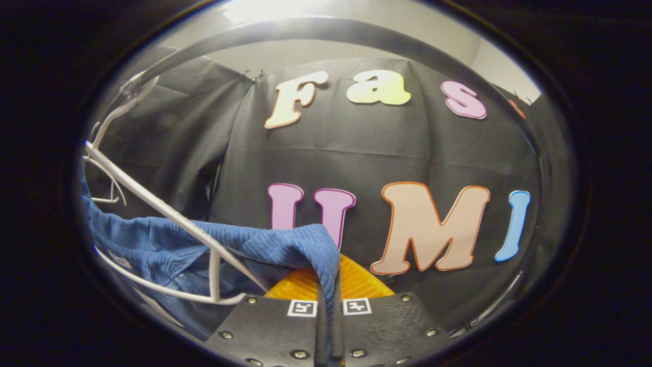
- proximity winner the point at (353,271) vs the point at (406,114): the point at (353,271)
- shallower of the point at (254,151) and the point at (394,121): the point at (394,121)
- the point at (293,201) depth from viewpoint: 49.0 cm
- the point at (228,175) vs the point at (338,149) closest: the point at (338,149)
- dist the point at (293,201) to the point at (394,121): 42.8 cm
